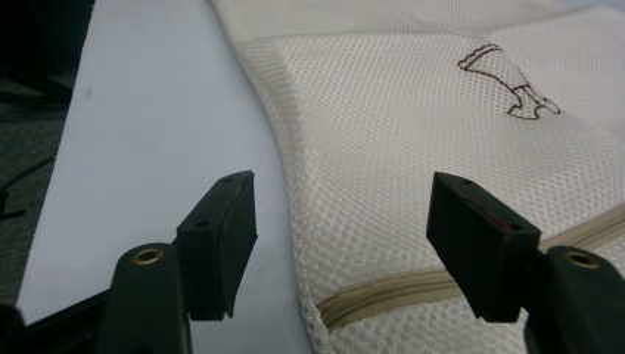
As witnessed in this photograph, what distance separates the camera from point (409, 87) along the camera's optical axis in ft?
0.762

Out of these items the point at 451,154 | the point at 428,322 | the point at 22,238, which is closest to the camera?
the point at 428,322

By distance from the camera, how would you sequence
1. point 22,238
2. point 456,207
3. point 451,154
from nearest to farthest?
1. point 456,207
2. point 451,154
3. point 22,238

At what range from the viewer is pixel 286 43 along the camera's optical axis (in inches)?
9.06

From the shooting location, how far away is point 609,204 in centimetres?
16.6

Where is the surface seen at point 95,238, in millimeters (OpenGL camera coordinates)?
(-95, -27, -138)

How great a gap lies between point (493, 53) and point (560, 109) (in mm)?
63

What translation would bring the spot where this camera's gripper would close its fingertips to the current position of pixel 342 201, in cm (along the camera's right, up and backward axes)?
(0.5, -0.5, -4.6)

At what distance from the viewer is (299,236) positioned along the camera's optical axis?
0.144 meters

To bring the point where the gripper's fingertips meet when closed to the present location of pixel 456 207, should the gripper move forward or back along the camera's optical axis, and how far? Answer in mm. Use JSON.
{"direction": "back", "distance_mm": 26}

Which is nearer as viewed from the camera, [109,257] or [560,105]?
[109,257]

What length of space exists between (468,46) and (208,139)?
0.675 feet

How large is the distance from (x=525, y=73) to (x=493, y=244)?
0.825 ft

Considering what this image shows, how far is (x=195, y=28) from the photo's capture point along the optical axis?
10.23 inches

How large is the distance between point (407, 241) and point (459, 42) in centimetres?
18.2

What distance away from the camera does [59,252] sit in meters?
0.133

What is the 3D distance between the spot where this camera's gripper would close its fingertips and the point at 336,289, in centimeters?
4.0

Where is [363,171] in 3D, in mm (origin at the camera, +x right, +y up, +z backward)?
(28, 3, -174)

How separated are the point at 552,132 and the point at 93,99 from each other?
0.288 m

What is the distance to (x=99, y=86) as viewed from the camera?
20.2 centimetres

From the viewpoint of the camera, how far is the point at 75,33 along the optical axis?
1.170 metres

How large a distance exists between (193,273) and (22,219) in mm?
1037

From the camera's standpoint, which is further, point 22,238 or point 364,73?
point 22,238

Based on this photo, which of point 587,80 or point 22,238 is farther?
point 22,238

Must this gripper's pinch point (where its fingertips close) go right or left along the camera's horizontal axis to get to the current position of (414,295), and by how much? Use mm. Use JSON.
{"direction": "right", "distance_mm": 31}

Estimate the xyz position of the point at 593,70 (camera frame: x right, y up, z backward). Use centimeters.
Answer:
(23.9, 9.1, -27.0)

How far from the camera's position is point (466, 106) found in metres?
0.218
